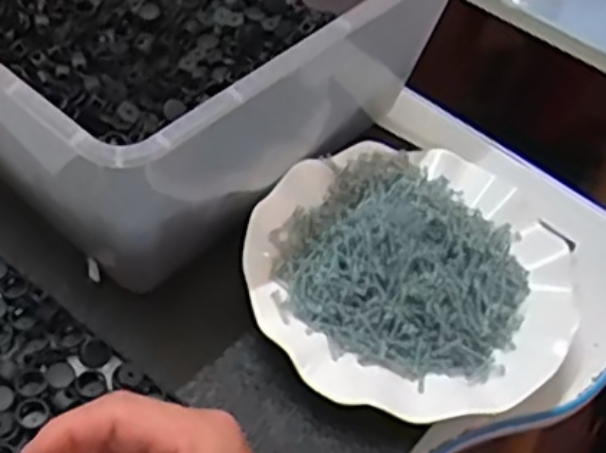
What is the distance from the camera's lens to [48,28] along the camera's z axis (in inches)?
23.23

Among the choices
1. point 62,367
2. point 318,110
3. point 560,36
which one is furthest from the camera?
point 560,36

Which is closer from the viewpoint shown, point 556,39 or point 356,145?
point 356,145

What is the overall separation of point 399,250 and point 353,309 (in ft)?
0.140

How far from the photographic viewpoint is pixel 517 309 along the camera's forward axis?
0.479 m

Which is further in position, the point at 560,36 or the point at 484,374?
the point at 560,36

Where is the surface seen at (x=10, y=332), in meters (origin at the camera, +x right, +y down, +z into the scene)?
(-0.163, 0.059, 0.454)

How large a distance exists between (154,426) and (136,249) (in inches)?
4.60

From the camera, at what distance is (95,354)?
0.452 metres

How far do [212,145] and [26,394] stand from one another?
0.173 meters

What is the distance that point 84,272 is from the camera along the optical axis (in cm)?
47.1

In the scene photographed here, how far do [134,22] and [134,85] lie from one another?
0.086 m

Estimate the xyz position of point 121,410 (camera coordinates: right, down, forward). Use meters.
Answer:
(-0.076, 0.077, 0.345)

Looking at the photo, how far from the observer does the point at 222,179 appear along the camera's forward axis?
0.492 meters

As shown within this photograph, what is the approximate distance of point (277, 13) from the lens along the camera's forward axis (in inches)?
24.37

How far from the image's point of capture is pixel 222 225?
0.466 metres

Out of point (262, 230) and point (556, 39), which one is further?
point (556, 39)

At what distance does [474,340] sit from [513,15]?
0.260 metres

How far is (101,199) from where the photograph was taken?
413mm

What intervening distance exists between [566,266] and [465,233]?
68 millimetres

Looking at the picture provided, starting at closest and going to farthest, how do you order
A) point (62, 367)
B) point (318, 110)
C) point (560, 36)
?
point (62, 367), point (318, 110), point (560, 36)

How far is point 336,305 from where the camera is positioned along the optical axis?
457mm

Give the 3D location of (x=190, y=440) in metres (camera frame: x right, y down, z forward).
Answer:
(-0.046, 0.088, 0.339)
